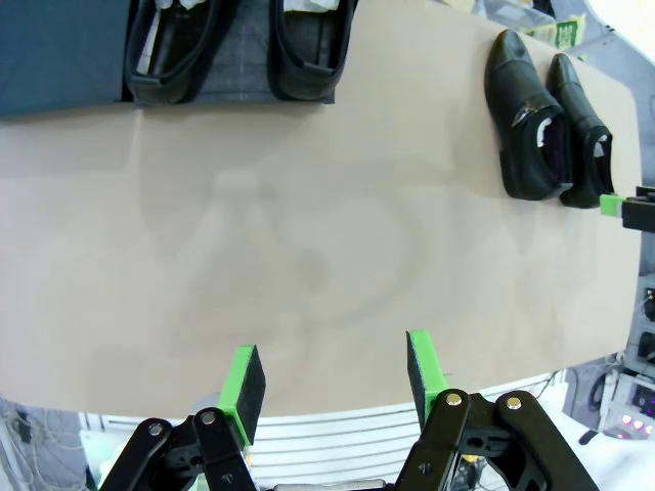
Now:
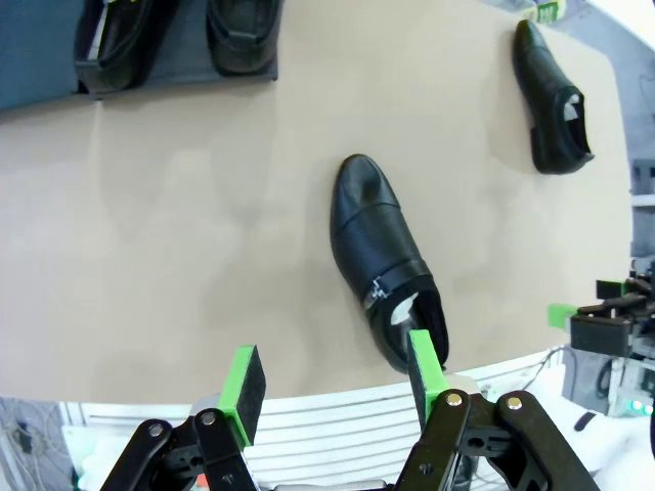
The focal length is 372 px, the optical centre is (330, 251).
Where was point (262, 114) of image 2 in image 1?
[310, 136]
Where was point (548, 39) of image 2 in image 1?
[579, 73]
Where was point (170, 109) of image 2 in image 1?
[216, 124]
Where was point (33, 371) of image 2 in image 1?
[59, 382]
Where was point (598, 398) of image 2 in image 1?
[590, 410]
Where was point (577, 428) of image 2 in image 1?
[580, 442]
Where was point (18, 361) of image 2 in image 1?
[43, 371]
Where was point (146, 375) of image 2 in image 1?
[181, 391]
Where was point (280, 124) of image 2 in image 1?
[328, 148]
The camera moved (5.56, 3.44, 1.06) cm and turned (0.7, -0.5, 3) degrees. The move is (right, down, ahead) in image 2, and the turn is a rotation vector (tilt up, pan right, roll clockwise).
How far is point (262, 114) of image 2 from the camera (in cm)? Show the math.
Same point in image 1: (310, 136)
Lens distortion: too large to triangulate
Depth ~ 42.7 cm
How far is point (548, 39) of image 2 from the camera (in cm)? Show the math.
Same point in image 1: (579, 73)
Lens distortion: too large to triangulate
Depth ~ 53.0 cm
